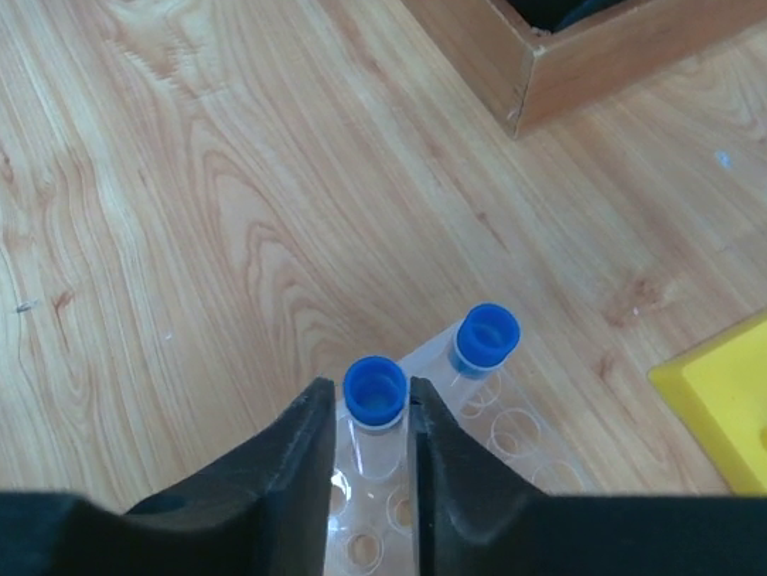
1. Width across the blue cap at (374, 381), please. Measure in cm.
Approximately 1.3 centimeters.
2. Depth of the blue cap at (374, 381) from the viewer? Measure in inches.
Approximately 5.1 inches.
